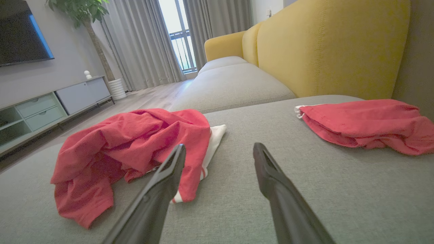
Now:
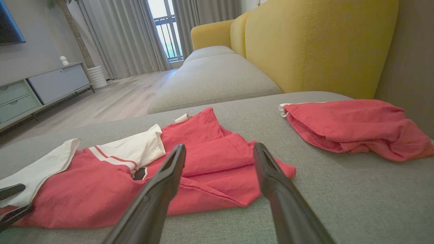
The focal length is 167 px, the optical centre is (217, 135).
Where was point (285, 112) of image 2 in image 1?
[301, 113]
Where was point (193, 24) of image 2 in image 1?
[206, 37]
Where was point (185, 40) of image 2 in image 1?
[199, 52]
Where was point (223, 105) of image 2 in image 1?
[240, 109]
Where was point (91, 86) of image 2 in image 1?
[111, 98]
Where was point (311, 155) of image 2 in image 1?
[328, 151]
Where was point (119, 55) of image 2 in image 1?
[137, 68]
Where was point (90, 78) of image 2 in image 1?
[111, 90]
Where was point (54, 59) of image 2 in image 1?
[78, 73]
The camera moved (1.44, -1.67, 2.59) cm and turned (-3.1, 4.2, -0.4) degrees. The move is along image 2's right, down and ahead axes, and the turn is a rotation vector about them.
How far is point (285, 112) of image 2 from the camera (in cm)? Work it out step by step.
In image 1: (301, 113)
Lens distortion: small
With the camera's turn undone = (301, 113) rotated by (3.1, -4.2, 0.4) degrees = (287, 105)
Disparity in y = 105 − 112 = -7 px, too small to triangulate
Depth by eye ≈ 32.2 cm
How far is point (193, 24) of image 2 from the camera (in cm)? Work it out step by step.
In image 1: (206, 37)
Lens distortion: small
With the camera's turn undone = (206, 37) rotated by (3.1, -4.2, 0.4) degrees = (194, 24)
Disparity in x = 194 − 193 = 1 px, too small to triangulate
Depth by eye ≈ 320.6 cm
